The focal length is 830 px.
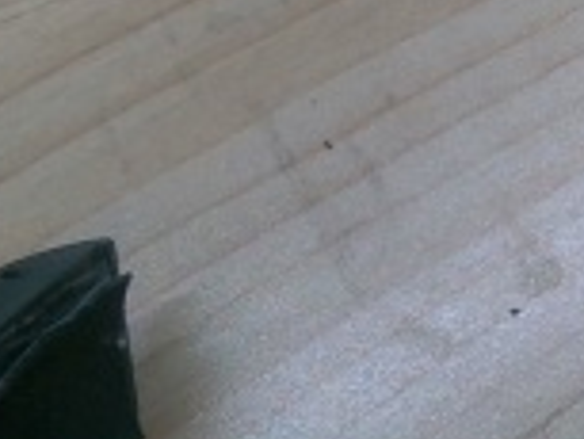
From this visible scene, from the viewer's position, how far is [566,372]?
3.75 inches

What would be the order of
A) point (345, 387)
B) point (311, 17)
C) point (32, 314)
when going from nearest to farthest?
point (32, 314) → point (345, 387) → point (311, 17)

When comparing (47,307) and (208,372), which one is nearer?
(47,307)

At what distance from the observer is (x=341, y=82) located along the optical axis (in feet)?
0.38

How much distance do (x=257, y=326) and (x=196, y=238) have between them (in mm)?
15

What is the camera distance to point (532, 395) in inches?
3.74

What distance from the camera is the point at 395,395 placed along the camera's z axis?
0.322ft

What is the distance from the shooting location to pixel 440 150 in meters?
0.11

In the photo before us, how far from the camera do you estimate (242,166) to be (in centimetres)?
11.3

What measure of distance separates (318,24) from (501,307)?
1.92 inches

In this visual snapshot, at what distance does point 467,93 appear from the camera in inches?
4.39

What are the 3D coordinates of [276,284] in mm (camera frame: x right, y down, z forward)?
(-1, 8, 106)

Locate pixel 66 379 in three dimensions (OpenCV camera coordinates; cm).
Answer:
(-1.9, 1.4, 7.8)

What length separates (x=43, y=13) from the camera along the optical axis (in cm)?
12.8

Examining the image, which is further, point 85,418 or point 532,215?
point 532,215

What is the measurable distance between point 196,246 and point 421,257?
0.03 m

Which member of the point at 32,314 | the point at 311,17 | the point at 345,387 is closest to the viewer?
the point at 32,314

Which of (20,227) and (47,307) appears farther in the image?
(20,227)

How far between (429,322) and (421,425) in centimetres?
1.2

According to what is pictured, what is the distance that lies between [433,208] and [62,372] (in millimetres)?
50

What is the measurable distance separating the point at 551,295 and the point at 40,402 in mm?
58

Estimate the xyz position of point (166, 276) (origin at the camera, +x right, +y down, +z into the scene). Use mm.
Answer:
(-15, 7, 109)

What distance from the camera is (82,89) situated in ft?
0.40
